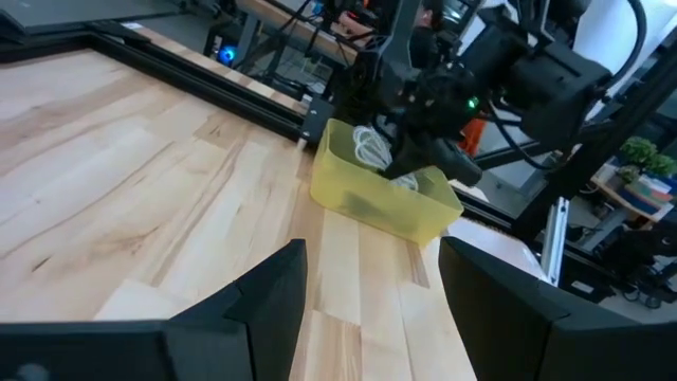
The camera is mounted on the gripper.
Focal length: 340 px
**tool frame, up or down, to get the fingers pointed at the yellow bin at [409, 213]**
down

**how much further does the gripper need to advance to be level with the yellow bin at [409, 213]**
27.5 centimetres

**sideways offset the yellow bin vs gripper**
right: 6.9 centimetres

